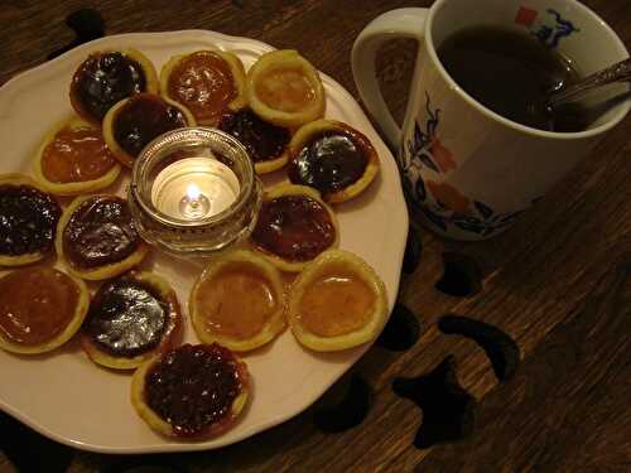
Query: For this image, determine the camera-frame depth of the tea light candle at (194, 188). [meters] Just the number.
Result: 0.466
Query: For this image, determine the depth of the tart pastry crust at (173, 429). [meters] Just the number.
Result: 0.394
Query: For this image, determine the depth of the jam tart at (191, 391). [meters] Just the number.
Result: 0.404
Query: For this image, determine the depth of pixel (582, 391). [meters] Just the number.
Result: 0.439
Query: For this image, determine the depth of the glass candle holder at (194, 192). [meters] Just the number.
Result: 0.464
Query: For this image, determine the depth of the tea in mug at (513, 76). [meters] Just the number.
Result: 0.428
